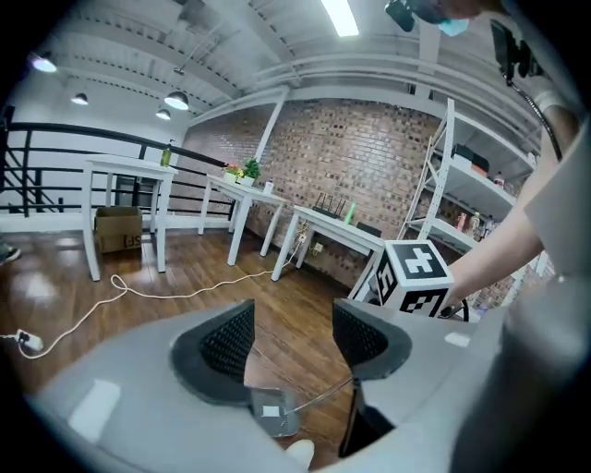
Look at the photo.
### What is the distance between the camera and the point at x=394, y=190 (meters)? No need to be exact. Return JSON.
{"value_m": 1.24}

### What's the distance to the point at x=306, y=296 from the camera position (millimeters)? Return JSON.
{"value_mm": 1256}

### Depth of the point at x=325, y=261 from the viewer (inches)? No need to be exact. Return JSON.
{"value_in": 64}

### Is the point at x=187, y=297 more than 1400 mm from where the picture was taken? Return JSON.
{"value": false}

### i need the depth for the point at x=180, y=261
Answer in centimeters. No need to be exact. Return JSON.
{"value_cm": 100}

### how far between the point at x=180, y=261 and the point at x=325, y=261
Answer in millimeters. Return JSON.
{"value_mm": 1494}

